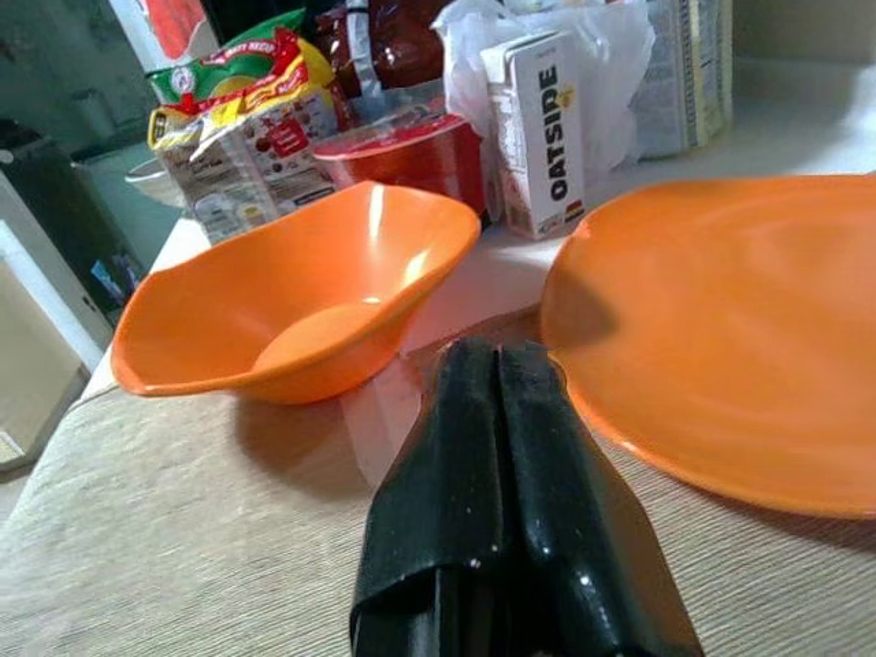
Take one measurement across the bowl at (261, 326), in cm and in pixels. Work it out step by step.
True size ≈ 16.3 cm
Endpoints: (124, 387), (478, 231)
Size in the image = √((478 − 124)² + (387 − 231)²) = 387 px
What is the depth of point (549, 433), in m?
0.069
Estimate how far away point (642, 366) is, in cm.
22.8
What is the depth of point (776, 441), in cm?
17.9
